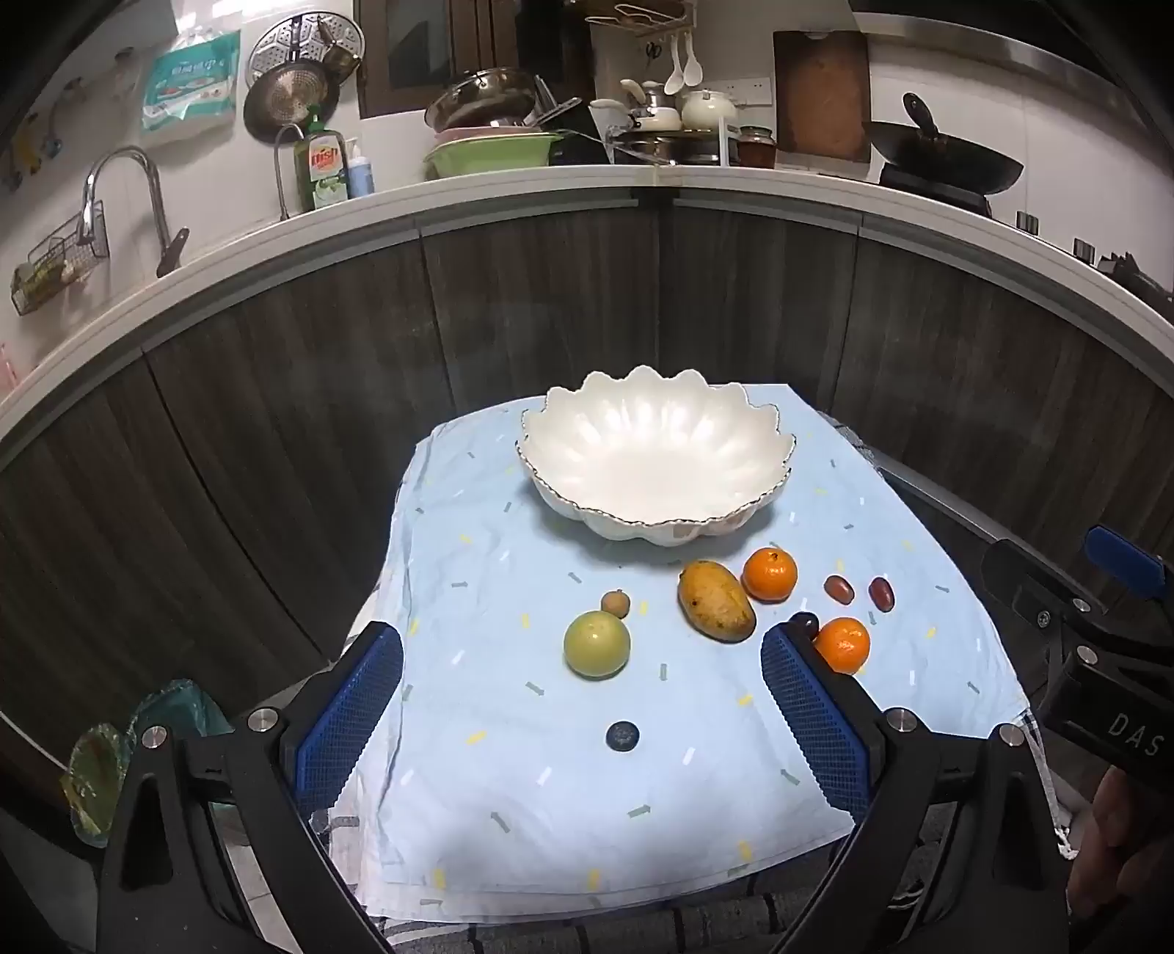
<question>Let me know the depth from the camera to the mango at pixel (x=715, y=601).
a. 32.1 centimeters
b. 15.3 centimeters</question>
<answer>a</answer>
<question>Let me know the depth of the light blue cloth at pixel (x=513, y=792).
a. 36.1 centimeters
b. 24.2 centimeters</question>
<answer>b</answer>
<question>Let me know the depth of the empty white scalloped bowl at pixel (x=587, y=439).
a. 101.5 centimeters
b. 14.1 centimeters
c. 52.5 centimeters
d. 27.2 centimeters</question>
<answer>c</answer>
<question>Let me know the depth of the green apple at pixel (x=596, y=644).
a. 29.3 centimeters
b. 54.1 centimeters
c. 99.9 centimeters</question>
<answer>a</answer>
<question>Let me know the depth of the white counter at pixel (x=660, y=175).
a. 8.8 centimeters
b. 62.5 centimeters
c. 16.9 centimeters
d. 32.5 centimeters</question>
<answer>b</answer>
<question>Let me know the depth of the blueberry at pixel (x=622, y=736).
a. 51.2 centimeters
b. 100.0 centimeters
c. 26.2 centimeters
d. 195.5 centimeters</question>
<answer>c</answer>
